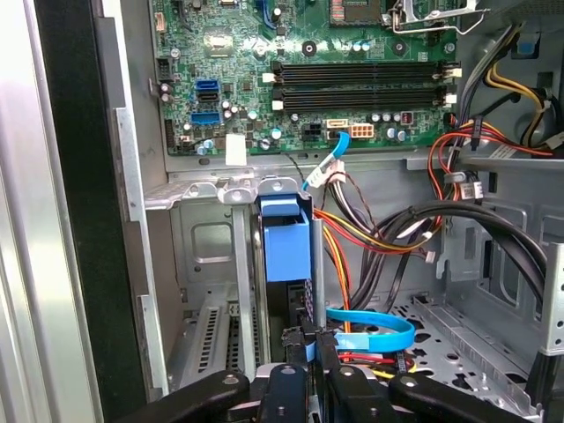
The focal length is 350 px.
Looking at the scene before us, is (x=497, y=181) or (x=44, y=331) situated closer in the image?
(x=44, y=331)

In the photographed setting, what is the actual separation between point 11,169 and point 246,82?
0.189 m

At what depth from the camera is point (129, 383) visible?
0.480 feet

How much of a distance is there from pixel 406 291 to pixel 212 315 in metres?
0.187

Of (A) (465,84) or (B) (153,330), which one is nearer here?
(B) (153,330)

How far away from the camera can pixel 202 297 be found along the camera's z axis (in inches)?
12.53

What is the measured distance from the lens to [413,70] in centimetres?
28.4

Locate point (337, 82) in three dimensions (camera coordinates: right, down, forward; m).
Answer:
(0.044, -0.107, 0.279)

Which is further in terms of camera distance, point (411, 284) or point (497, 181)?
point (411, 284)

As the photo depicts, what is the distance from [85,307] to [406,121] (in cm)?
26.4

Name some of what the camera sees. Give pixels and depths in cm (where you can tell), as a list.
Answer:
- bright blue rail (288, 241): 16.0 cm
- disk (295, 304): 17.0 cm
- blue data cable (401, 333)
- grey drive cage (198, 189): 14.9 cm

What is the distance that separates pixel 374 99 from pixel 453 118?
0.225 ft

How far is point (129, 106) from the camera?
5.22 inches

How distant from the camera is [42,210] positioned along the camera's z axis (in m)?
0.126

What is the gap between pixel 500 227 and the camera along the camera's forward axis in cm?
22.5

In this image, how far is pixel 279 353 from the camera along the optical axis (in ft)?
0.571

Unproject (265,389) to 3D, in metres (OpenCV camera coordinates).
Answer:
(-0.005, 0.053, 0.105)

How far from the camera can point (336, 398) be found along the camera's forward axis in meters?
0.104
